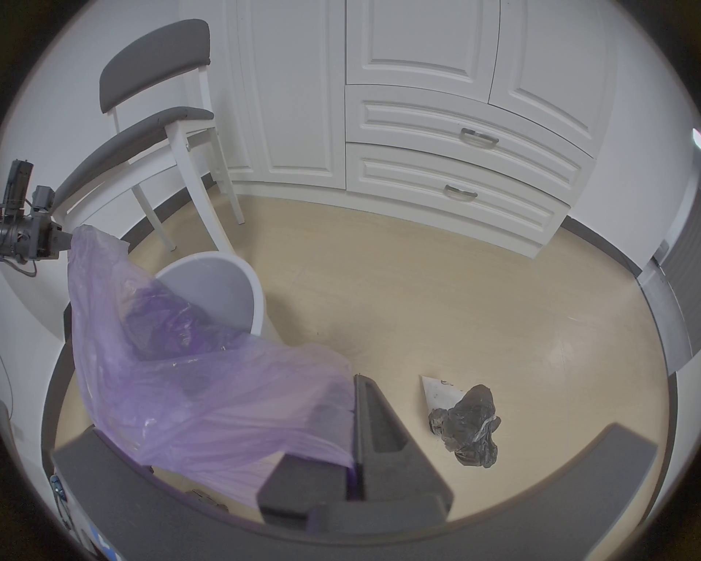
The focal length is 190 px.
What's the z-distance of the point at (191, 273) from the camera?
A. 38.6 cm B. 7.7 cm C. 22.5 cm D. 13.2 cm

C.

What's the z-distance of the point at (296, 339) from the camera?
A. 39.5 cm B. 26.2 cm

A.

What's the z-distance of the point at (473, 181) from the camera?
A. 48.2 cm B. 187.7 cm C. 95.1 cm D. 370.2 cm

A.

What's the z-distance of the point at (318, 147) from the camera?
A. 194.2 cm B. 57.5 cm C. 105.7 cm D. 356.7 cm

B.

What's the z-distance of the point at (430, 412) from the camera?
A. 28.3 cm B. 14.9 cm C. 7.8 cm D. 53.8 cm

A.

